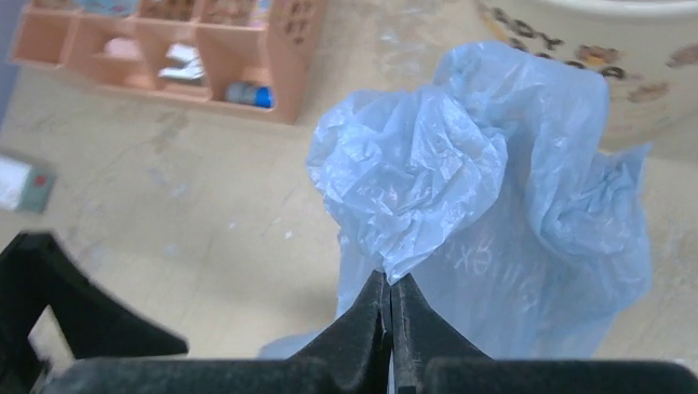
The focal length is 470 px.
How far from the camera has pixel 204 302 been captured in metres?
0.523

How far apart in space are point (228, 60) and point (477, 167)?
0.450 metres

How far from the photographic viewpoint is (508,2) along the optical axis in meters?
0.242

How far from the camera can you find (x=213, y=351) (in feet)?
1.665

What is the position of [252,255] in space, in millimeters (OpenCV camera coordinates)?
(-102, 63, 513)

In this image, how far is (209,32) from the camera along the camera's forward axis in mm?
491

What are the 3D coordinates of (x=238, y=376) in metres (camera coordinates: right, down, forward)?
(-0.008, 0.013, 0.033)

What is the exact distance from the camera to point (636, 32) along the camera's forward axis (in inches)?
8.35

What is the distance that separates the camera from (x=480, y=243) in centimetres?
15.9

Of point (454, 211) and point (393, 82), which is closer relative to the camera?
point (454, 211)

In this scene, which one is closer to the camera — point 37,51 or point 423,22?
point 423,22

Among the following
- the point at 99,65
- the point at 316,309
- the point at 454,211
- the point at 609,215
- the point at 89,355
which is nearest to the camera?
the point at 454,211

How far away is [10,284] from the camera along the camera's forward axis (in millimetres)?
287

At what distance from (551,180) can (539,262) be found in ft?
0.104

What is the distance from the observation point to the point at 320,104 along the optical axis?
0.520 metres

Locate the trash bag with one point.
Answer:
(491,211)

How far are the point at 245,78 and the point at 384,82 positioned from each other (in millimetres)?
160

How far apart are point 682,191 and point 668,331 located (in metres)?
0.119
